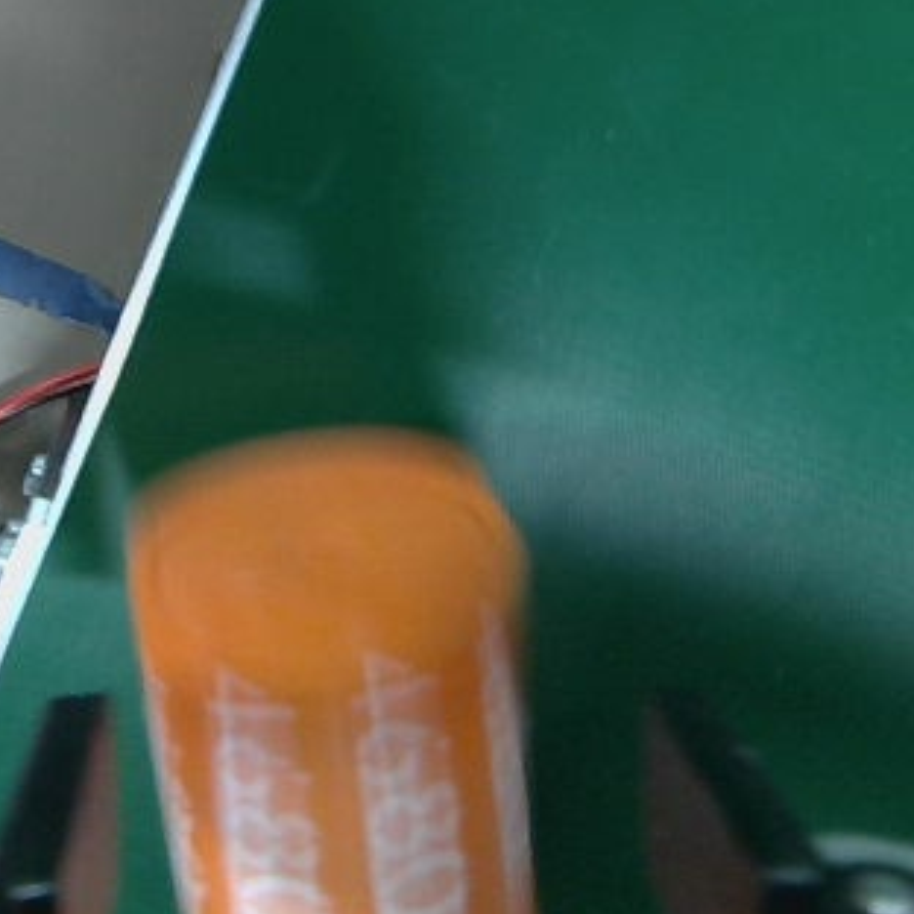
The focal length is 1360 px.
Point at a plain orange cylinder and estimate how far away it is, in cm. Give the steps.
Location: (326, 578)
Opposite edges: (151, 709), (520, 697)
Size in pixels = √((520 − 151)² + (709 − 697)²) = 369 px
True size ≈ 4.7 cm
Depth = focal length × true size ÷ size in pixels = 1360 × 4.7 ÷ 369 = 17.3 cm
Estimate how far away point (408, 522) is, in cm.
18.0
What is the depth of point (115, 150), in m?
0.257
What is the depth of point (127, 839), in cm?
19.9
